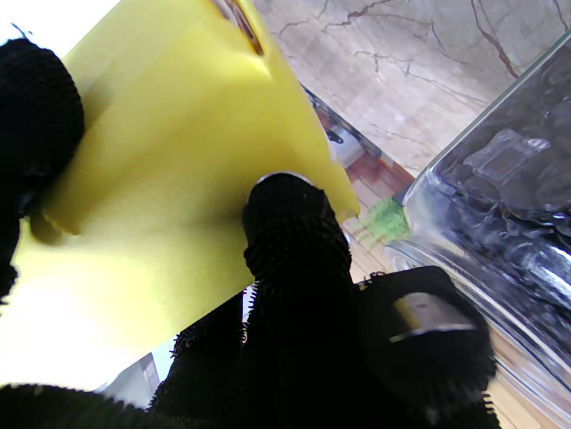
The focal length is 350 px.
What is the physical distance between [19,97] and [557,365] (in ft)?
0.47

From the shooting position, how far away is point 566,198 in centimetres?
8.6

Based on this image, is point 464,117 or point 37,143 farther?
point 464,117

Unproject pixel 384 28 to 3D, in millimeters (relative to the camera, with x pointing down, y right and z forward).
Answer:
(-149, 80, 289)

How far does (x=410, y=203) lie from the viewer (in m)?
0.13

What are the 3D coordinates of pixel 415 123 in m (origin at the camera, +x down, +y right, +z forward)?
(-0.094, 0.134, 0.367)

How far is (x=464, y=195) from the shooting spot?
0.11 meters

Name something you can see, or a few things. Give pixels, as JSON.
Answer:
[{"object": "glass jar", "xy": [570, 163]}]

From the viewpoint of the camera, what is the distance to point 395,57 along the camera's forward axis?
1.004 feet

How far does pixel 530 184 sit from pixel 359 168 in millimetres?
570

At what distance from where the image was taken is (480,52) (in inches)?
8.99

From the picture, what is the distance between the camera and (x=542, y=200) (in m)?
0.09

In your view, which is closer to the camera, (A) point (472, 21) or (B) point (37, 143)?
(B) point (37, 143)

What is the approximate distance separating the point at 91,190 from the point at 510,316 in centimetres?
11.4

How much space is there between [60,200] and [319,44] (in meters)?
0.39

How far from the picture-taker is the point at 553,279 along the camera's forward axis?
91mm

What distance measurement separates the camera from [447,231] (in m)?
0.11

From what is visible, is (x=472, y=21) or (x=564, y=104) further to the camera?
(x=472, y=21)
